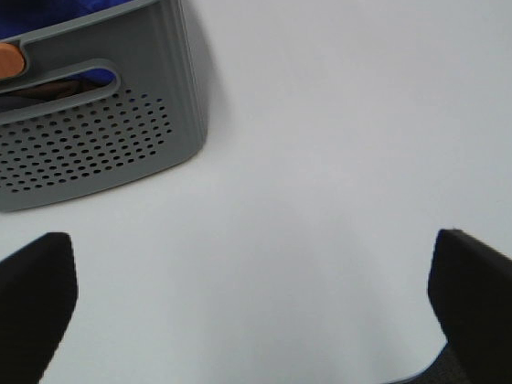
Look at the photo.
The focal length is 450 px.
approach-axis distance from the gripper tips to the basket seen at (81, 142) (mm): 253
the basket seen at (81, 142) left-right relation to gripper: left
